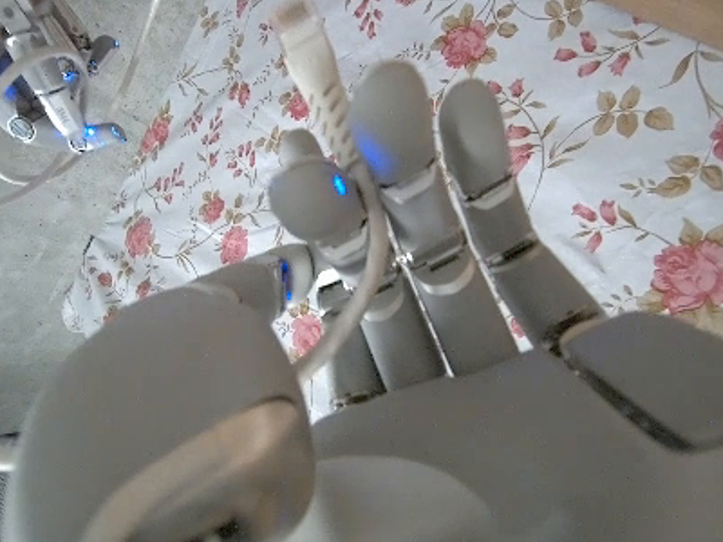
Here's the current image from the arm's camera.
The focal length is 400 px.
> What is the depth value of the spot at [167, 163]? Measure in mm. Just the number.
751
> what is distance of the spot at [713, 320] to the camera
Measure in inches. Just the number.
13
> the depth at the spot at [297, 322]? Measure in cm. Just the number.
52
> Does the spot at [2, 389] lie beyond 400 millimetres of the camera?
yes
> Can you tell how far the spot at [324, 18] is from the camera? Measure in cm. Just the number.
62
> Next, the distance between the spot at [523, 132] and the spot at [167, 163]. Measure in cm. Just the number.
63
